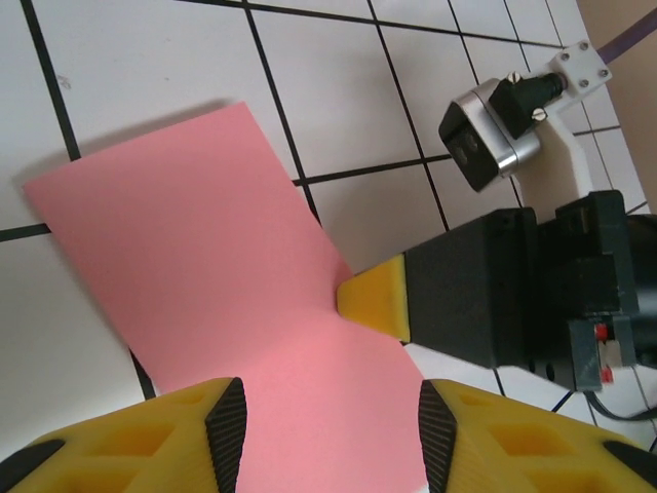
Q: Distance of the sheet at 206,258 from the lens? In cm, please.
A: 17.4 cm
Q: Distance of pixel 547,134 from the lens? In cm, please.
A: 16.8 cm
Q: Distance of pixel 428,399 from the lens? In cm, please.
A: 8.5 cm
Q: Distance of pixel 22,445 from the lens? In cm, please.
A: 12.9 cm
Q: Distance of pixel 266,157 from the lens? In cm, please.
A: 20.0 cm
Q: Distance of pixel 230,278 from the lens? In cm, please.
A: 17.7 cm
